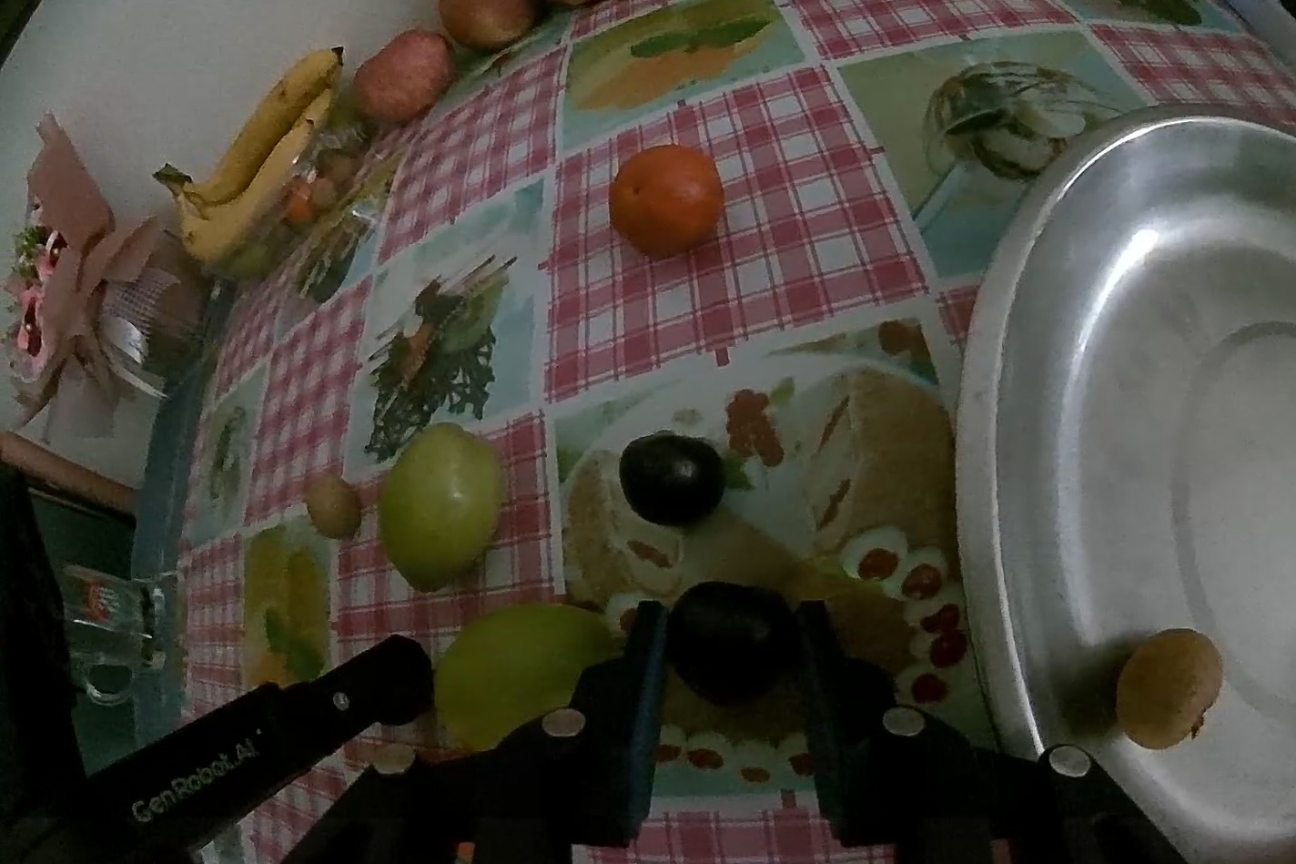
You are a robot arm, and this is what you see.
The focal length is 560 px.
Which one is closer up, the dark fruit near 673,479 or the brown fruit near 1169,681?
brown fruit
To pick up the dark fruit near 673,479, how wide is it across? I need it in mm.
26
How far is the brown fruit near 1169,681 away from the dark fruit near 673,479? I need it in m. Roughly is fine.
0.12
